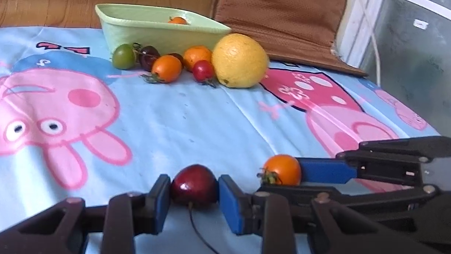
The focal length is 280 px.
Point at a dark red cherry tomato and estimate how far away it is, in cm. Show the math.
Pixel: (194, 186)
Endpoints: (194, 164), (194, 206)
Size in pixels = 206 − 164 = 42 px
Actual size ≈ 2.3 cm
Distance = focal length × actual size ÷ size in pixels = 280 × 2.3 ÷ 42 = 15.3 cm
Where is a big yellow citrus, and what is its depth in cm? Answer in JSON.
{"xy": [240, 61], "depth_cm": 28.9}
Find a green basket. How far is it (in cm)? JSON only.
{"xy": [132, 29], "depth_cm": 29.7}
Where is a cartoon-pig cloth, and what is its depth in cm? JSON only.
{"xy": [7, 196], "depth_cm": 12.8}
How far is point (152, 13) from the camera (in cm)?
45.3
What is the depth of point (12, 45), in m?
0.312
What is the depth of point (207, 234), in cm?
14.5
